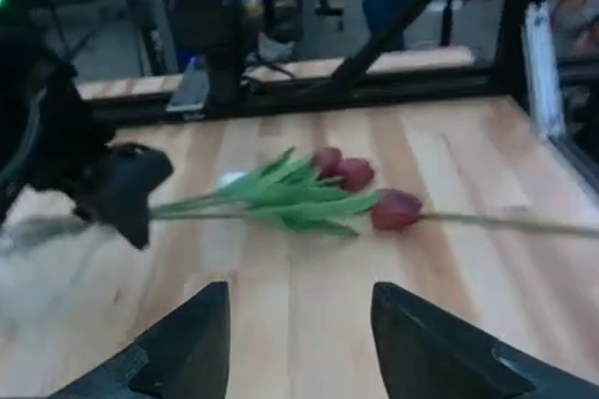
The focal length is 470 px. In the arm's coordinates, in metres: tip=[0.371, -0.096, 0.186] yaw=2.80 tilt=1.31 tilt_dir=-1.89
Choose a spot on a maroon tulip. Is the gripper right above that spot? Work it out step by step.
Maroon tulip: pixel (395, 212)
Going straight down, the gripper lands: below the picture
Gap right in the picture ≈ 0.098 m
Gap up in the picture ≈ 0.268 m
Picture right, in the arm's axes = (cos(yaw), sin(yaw)) = (cos(2.80), sin(2.80)) = (-0.942, 0.335)
Picture up, in the arm's axes = (-sin(yaw), cos(yaw)) = (-0.335, -0.942)
Move = gap right * picture right + gap up * picture up = 0.098 * (-0.942, 0.335) + 0.268 * (-0.335, -0.942) = (-0.182, -0.220) m
Goal = tip + move = (0.371, -0.096) + (-0.182, -0.220) = (0.189, -0.316) m
Distance to move = sqrt((-0.182)^2 + (-0.220)^2) = 0.286 m
Lined up (within 0.02 m)? 0.286 >= 0.02, so no
